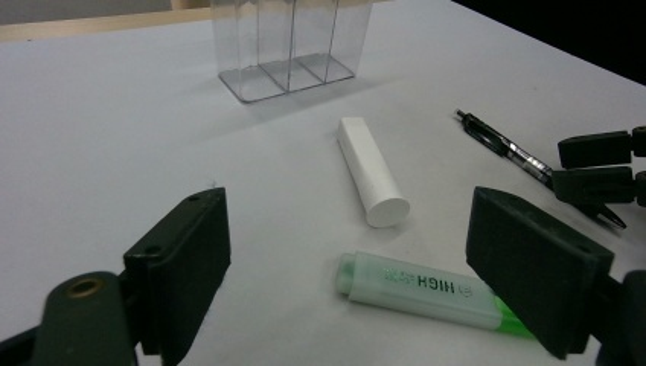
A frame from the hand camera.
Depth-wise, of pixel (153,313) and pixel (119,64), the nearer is pixel (153,313).
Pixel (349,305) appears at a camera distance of 16.7 cm.
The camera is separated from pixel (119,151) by 22.2 cm.
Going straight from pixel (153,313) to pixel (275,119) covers 22.0 cm.
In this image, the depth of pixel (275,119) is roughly 26.9 cm.
